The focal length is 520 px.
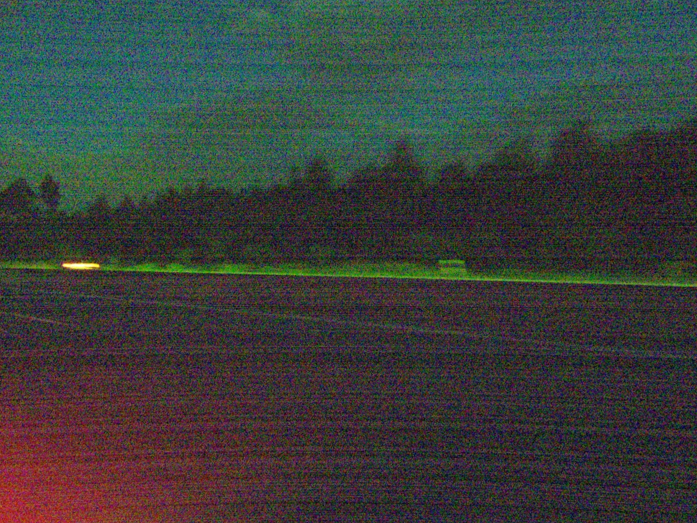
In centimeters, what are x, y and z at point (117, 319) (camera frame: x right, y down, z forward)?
(-531, 130, 1170)

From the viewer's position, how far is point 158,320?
11.5 metres

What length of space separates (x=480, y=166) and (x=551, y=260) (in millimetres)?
42658

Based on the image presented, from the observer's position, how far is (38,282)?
79.8ft

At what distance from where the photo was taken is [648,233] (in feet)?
152

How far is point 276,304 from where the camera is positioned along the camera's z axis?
13.7m

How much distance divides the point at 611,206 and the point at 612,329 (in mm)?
52154

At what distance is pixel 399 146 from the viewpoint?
6519 cm

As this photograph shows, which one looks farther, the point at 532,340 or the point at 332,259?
the point at 332,259

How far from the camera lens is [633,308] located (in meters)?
8.66

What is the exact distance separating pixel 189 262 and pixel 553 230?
135ft

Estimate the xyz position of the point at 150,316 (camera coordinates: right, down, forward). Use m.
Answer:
(-4.92, 1.31, 12.63)

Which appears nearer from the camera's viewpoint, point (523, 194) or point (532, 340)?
point (532, 340)

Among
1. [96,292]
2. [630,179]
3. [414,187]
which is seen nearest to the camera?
[96,292]

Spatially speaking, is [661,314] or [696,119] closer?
[661,314]

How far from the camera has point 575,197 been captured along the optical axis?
47579mm

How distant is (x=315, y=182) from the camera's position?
74385 millimetres

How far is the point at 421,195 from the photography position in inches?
2498

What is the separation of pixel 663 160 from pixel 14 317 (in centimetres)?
5034

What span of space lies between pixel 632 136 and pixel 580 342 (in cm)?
5527

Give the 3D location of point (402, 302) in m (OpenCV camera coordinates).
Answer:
(1.16, 0.87, 11.40)

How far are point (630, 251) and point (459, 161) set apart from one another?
33254 millimetres

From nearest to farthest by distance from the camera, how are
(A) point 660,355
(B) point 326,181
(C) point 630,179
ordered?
(A) point 660,355 → (C) point 630,179 → (B) point 326,181
